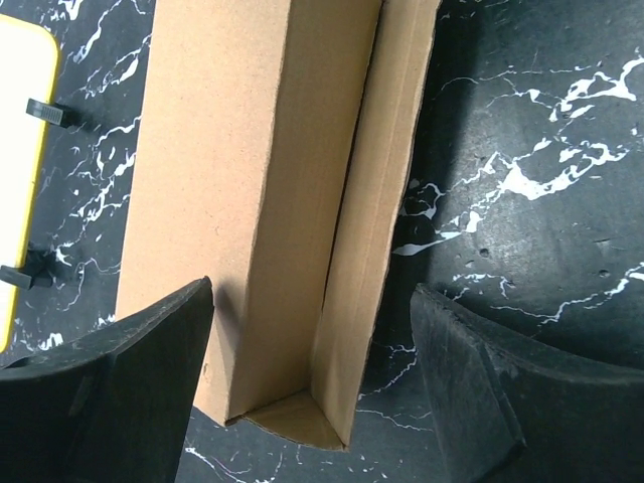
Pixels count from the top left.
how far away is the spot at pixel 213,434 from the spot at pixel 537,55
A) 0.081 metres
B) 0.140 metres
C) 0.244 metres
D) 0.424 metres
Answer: C
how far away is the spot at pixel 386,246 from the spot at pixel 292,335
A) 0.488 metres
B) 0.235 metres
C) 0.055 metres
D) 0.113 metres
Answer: C
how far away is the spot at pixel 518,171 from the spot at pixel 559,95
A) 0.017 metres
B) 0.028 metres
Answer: B
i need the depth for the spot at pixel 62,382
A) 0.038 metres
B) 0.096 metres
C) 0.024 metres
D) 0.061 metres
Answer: D
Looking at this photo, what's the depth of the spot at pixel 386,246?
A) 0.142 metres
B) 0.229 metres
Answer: A
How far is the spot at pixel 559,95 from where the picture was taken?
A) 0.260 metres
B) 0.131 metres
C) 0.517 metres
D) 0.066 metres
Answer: B
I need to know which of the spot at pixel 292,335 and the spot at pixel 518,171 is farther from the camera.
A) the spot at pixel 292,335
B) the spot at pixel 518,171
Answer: A
